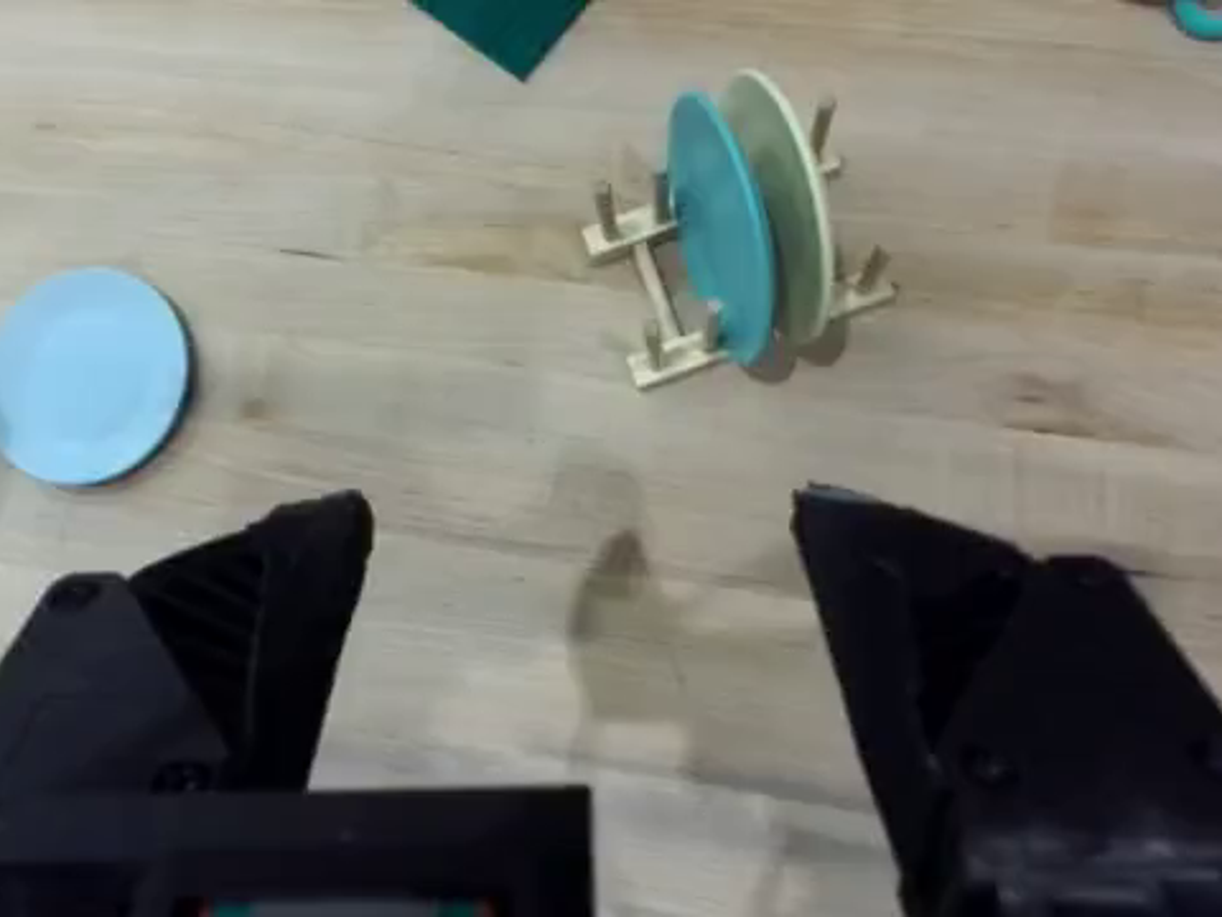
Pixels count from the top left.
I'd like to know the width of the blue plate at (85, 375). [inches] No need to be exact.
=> 5 inches
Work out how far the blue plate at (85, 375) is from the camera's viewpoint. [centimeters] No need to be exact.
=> 49 centimeters
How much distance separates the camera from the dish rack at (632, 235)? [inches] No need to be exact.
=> 18 inches
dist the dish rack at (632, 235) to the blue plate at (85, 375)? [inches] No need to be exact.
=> 12 inches
